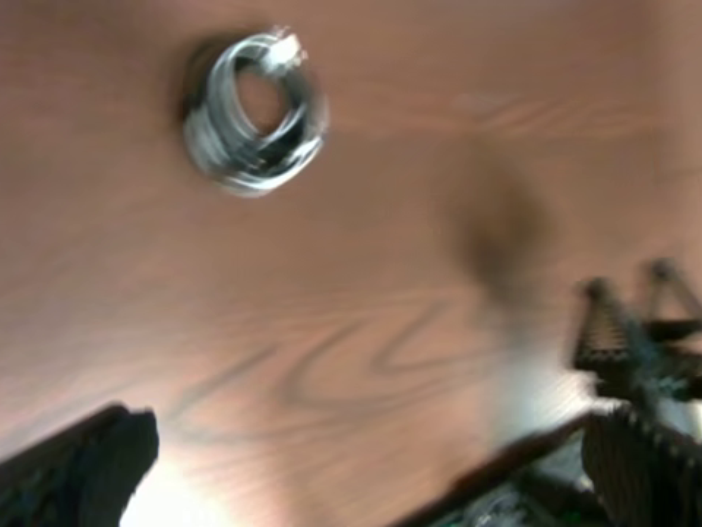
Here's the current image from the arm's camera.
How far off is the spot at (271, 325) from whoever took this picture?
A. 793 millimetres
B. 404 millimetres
B
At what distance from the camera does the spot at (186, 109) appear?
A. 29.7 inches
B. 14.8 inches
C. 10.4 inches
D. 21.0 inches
B
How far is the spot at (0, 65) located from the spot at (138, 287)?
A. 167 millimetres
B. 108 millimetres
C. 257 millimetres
A
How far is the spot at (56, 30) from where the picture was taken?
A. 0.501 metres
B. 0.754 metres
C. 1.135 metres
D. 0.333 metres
D
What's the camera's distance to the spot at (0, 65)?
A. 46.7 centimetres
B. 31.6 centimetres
B
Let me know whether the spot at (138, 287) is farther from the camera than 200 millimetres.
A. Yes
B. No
A
